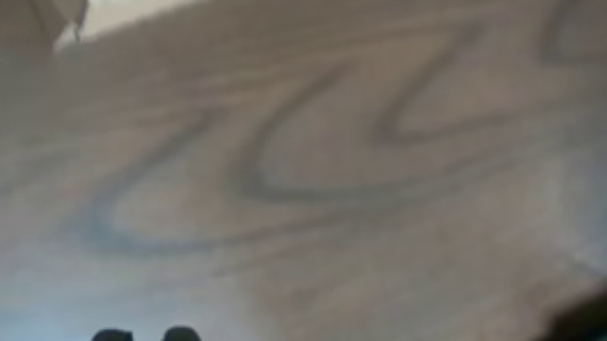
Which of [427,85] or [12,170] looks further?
[427,85]

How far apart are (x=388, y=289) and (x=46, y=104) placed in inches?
9.00

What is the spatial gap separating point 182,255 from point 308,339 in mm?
89

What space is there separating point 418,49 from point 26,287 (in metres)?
0.280

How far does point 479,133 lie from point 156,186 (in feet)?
0.712

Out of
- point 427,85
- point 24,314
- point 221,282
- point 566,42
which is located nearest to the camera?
point 24,314

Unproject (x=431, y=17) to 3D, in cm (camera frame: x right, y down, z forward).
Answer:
(7.9, -9.9, 49.7)

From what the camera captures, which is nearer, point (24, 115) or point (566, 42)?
point (24, 115)

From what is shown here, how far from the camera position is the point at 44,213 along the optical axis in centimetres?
37.6

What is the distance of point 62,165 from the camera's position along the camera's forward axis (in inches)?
15.03

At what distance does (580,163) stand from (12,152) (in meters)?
0.372

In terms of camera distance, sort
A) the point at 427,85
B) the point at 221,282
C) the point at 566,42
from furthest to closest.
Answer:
the point at 566,42 → the point at 427,85 → the point at 221,282

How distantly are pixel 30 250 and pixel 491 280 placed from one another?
0.937 feet

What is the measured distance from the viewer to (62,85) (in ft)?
1.259

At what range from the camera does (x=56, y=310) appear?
0.377 m

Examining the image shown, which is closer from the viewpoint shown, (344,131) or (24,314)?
(24,314)

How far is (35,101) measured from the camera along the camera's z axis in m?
0.377

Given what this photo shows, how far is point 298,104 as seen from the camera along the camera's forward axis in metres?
0.449

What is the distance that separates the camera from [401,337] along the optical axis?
1.545 feet

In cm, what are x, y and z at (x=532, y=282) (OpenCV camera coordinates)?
(13.9, 6.9, 51.8)

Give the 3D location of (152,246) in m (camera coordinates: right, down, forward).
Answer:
(-0.083, 0.041, 0.403)

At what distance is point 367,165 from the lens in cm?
46.8

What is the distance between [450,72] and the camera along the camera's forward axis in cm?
50.0
